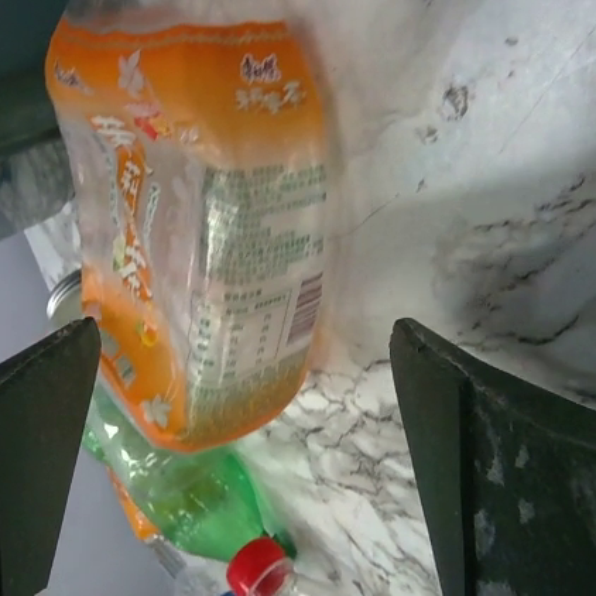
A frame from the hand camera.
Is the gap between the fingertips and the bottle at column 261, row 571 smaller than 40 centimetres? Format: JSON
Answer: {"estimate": true}
